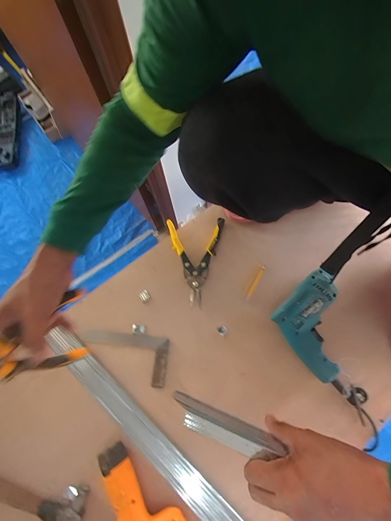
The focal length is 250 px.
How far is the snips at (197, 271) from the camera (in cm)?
61.2
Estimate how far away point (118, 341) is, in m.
0.544
